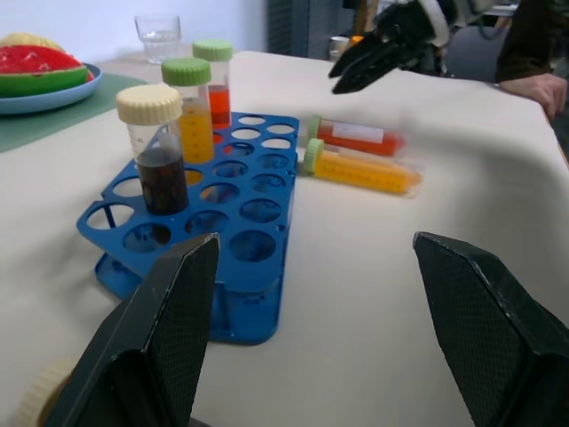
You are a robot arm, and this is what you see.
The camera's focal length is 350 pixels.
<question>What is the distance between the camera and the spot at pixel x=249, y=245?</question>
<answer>approx. 22.0 cm</answer>
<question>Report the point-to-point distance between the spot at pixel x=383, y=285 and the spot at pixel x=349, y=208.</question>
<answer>approx. 9.2 cm</answer>
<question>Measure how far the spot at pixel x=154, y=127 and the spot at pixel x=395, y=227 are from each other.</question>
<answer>approx. 20.2 cm</answer>
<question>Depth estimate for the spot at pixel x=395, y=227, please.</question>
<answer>approx. 29.6 cm</answer>
